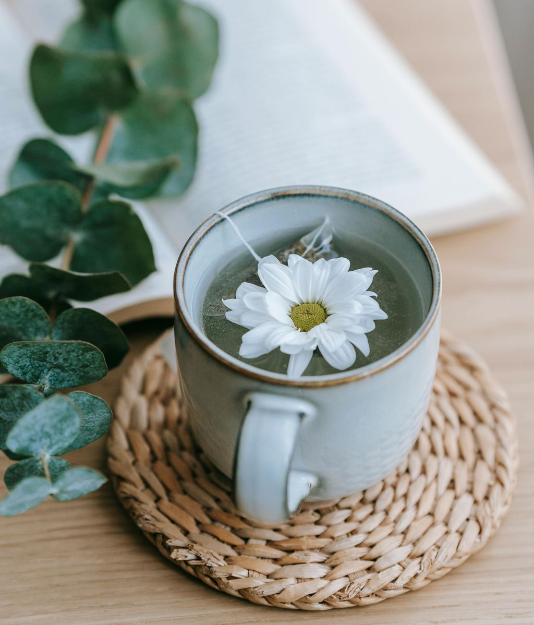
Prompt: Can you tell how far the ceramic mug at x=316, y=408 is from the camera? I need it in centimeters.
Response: 34

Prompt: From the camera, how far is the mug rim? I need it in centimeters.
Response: 33

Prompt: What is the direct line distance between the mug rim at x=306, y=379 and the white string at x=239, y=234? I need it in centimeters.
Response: 7

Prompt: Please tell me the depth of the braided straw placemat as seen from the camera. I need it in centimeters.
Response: 39

